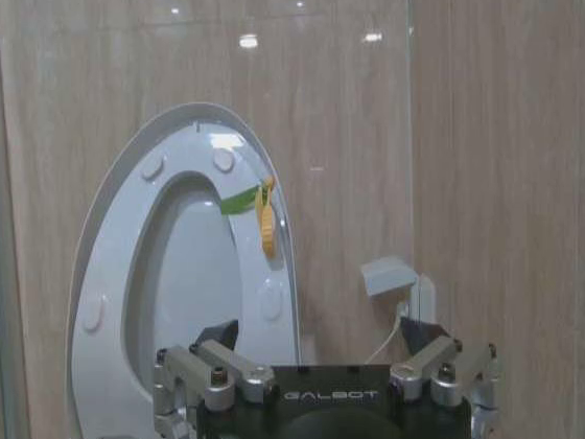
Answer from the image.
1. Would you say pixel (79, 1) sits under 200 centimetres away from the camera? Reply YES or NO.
YES
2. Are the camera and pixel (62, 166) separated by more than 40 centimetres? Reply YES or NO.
YES
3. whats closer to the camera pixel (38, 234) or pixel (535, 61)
pixel (535, 61)
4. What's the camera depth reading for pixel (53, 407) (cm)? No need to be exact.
92 centimetres
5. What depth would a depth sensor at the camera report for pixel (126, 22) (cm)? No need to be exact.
90 centimetres
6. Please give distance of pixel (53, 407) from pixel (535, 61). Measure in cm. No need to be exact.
121 centimetres
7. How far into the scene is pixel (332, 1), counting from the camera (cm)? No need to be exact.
89 centimetres
